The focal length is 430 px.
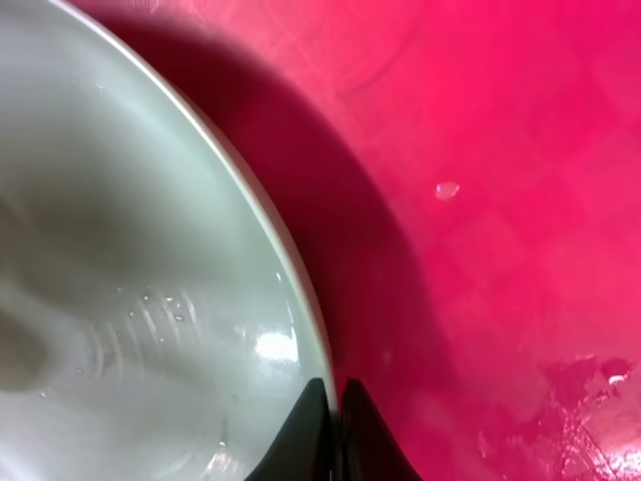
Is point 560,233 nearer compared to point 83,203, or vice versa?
point 560,233

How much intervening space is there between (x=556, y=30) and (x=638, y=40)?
13 millimetres

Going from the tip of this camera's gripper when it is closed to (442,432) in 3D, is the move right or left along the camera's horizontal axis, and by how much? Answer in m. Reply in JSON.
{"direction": "right", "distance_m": 0.026}

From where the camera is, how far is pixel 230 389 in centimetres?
10.7

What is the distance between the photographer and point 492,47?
7.6 cm

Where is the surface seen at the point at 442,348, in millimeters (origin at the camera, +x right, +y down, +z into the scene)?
(27, 24, 96)

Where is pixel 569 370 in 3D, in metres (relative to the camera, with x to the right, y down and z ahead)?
(0.052, 0.027, 0.089)

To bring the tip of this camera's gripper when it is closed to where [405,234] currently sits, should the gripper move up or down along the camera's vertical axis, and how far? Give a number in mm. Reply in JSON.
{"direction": "up", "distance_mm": 36}

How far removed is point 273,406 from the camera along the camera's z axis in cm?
10.5

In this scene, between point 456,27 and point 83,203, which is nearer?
point 456,27

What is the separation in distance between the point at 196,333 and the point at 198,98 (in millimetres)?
55

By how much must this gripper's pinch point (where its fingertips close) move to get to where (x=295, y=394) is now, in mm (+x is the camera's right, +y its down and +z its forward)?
(-9, 2, 7)

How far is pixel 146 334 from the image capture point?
111mm

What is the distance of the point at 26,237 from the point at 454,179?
0.11 m

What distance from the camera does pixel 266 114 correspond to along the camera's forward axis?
0.303 feet

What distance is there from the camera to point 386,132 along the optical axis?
86mm

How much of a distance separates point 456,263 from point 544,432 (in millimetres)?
44

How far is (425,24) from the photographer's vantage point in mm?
78

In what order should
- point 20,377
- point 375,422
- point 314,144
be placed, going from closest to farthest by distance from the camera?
point 375,422, point 314,144, point 20,377

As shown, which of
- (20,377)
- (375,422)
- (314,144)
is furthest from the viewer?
(20,377)

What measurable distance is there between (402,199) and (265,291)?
1.42 inches

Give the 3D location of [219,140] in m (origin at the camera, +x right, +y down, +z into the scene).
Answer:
(-0.021, -0.021, 0.091)

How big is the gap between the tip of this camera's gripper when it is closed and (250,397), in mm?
23

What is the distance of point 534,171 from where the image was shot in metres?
0.08

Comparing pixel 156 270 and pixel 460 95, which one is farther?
pixel 156 270

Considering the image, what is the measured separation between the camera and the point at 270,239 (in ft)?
0.30

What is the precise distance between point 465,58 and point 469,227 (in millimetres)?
32
